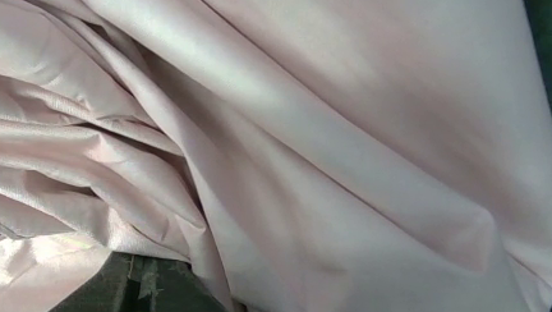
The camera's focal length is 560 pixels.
I need the actual distance from the spot at column 251, row 266 to the spot at column 428, row 76, not the on-screen one. No need to be exact.
It's about 2 inches.
How far does the camera sit from the spot at column 428, row 76? No need to be exact.
It's roughly 4 inches from the lens.
What's the z-distance of the spot at column 238, row 74 from the camera? No need to be exact.
Its depth is about 4 inches.
Guess how far the spot at column 251, row 266 is from the lens. No need to be exact.
4 inches from the camera.
